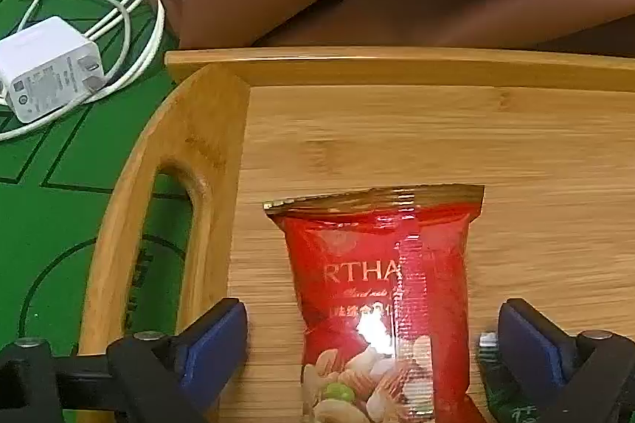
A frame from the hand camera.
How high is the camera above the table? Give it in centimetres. 17.0
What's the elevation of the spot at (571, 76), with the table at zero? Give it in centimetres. 1.9
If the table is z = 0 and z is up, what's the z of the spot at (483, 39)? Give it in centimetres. 3.1
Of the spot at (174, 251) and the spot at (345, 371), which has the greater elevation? spot at (345, 371)
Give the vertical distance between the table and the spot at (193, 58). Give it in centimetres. 2.7
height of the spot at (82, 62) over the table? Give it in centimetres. 2.1
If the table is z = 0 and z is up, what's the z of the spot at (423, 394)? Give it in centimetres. 4.5
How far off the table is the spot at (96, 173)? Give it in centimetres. 0.0
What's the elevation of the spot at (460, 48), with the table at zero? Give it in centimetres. 2.8
